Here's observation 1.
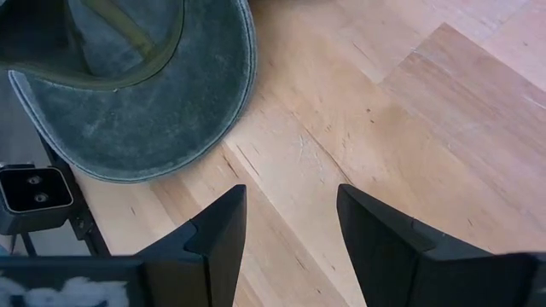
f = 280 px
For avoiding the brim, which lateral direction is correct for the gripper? Right
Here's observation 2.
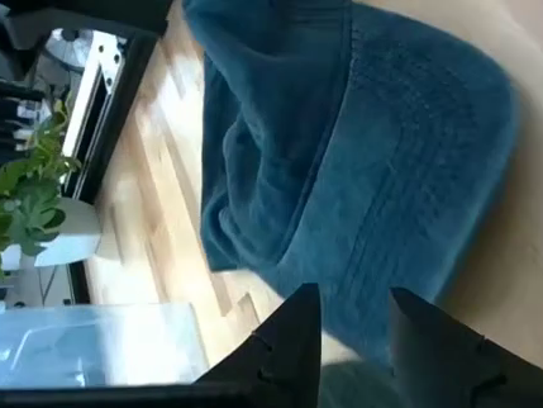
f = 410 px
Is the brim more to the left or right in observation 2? Right
